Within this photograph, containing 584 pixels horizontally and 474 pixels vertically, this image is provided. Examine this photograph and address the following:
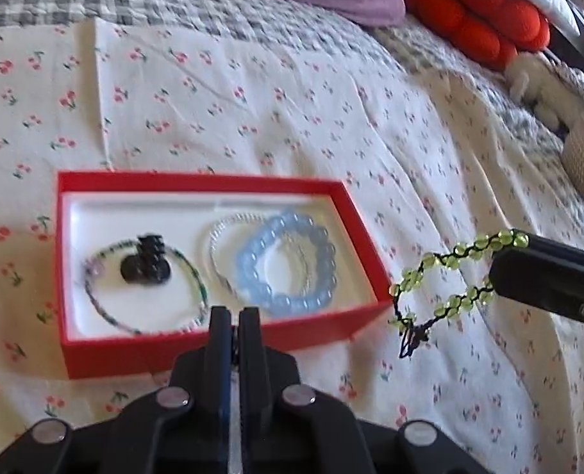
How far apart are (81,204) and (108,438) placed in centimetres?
15.2

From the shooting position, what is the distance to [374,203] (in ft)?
1.12

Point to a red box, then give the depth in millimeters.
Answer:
[96,351], 141 millimeters

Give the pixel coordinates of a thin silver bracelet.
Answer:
[223,234]

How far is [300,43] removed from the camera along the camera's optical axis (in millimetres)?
428

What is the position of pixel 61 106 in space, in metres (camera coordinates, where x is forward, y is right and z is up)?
(0.248, -0.171, 0.099)

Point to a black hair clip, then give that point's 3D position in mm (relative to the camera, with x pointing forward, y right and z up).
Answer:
(145, 264), at (171, -67, -13)

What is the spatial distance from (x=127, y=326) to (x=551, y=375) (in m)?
0.36

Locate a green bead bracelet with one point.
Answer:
(454, 280)

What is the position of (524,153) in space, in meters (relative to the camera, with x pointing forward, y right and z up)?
(0.484, 0.335, 0.112)

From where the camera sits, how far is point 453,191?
42.1cm

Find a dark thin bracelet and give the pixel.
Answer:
[109, 300]

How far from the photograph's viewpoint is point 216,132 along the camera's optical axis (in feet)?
1.01

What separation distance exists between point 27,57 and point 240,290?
0.24 m

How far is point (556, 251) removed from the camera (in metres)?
0.12

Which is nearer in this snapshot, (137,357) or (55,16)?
(137,357)

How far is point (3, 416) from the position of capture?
0.435 feet

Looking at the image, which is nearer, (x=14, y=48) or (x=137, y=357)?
(x=137, y=357)

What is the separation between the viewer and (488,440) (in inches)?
9.58

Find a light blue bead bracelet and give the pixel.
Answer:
(288, 270)

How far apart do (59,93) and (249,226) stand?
7.19 inches

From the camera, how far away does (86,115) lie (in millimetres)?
256

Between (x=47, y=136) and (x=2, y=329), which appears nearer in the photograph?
(x=2, y=329)
